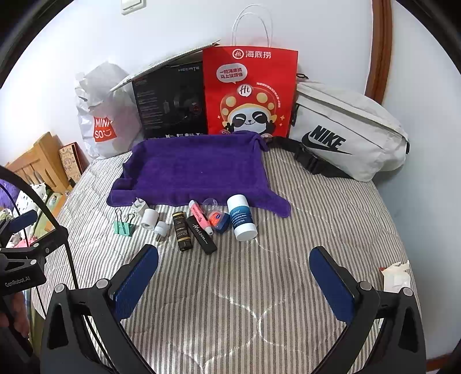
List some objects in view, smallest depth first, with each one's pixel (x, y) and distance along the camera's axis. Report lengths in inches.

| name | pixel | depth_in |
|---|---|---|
| white blue bottle | [245, 229] | 10.5 |
| teal binder clip | [126, 228] | 11.4 |
| pink tube | [196, 210] | 12.3 |
| white Nike bag | [349, 130] | 13.1 |
| white plastic bag | [109, 122] | 14.6 |
| red paper bag | [251, 88] | 15.1 |
| purple towel | [175, 171] | 16.0 |
| black headphone box | [170, 99] | 16.3 |

